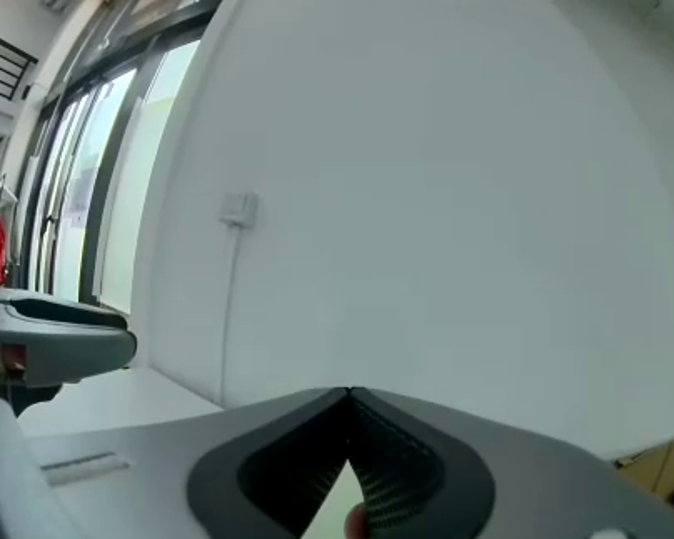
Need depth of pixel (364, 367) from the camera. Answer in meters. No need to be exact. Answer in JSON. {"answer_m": 0.54}
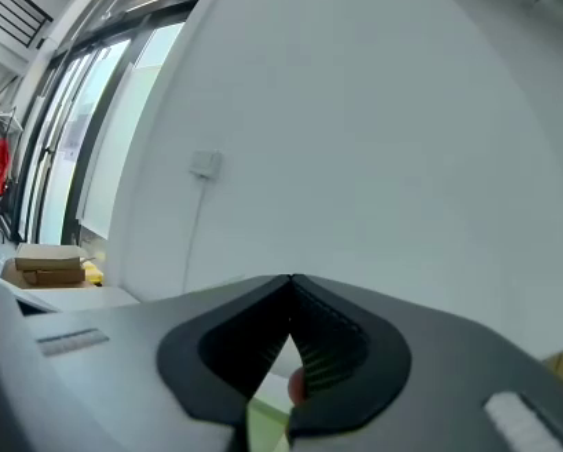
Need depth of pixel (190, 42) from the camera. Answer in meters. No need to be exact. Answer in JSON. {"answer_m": 0.64}
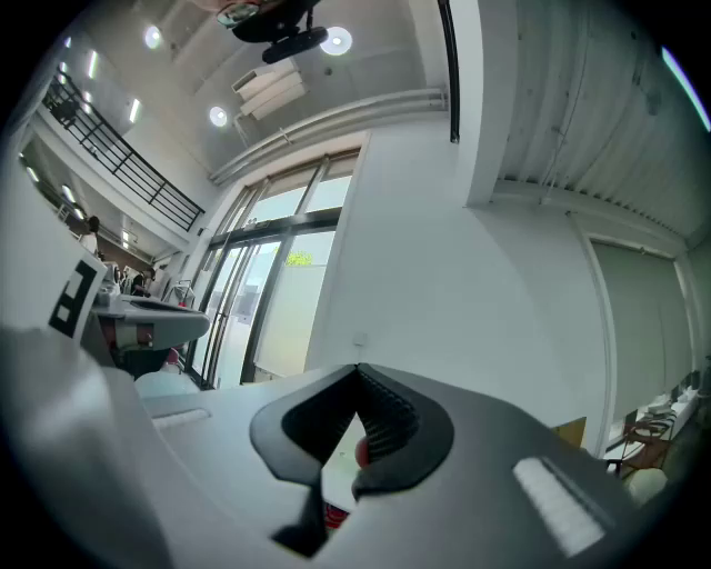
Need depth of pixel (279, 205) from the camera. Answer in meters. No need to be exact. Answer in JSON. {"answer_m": 2.82}
